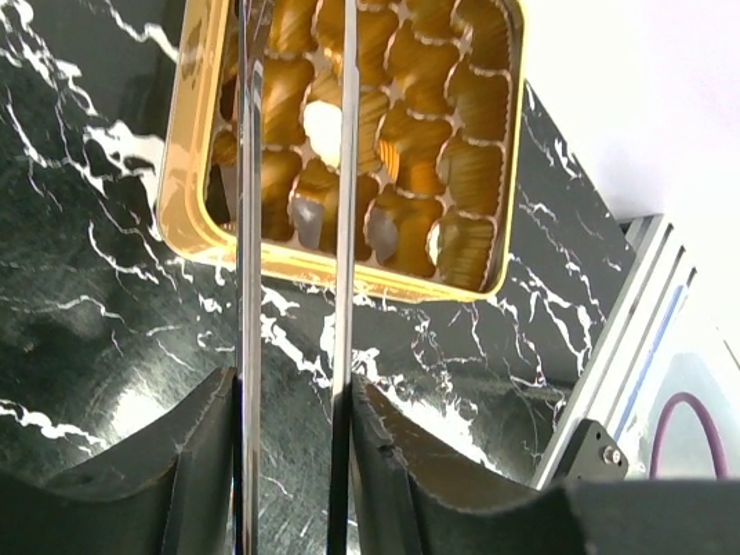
- the gold compartmented box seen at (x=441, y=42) left/right of gripper: Right
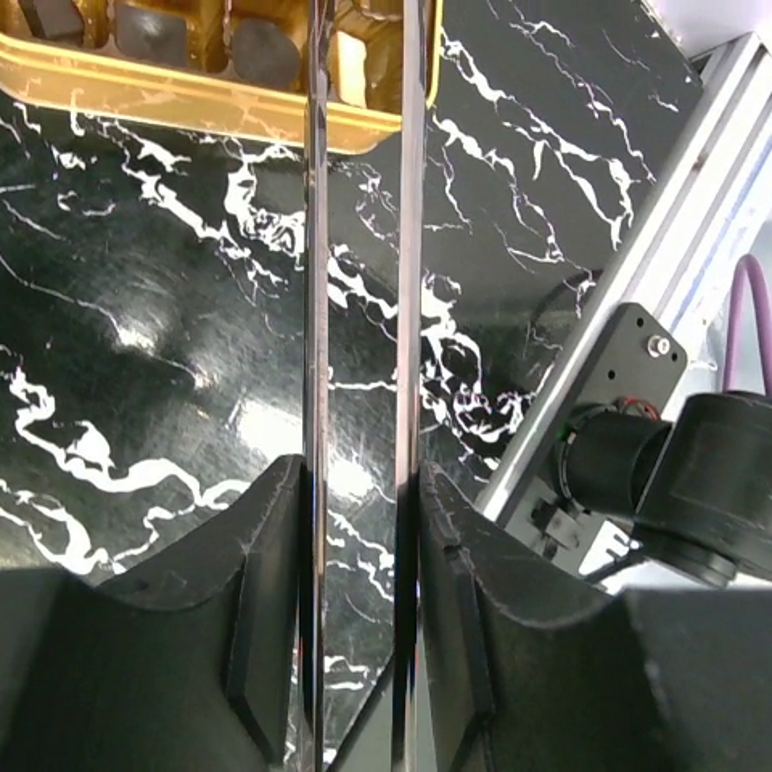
- the gold compartmented box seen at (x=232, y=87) left/right of gripper: Left
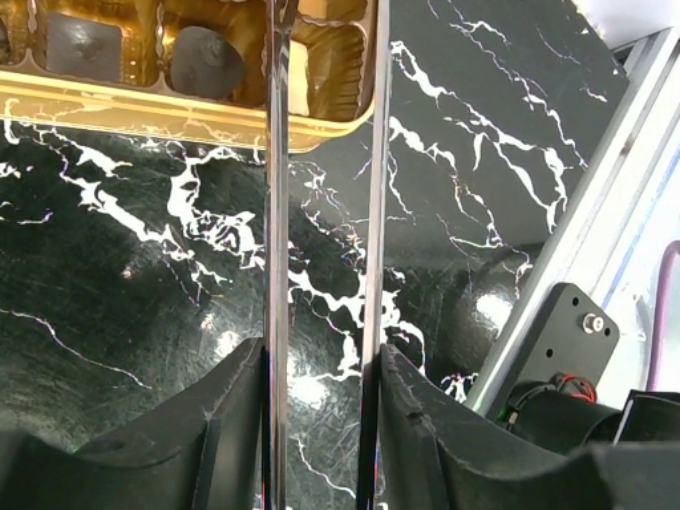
- the gold compartmented box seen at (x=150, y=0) left/right of gripper: Left
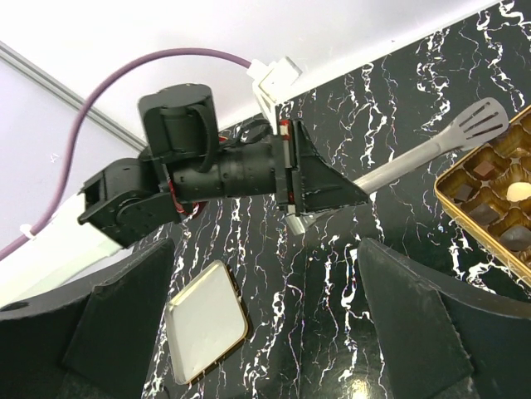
- the gold compartmented box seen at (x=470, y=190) left/right of gripper: Right
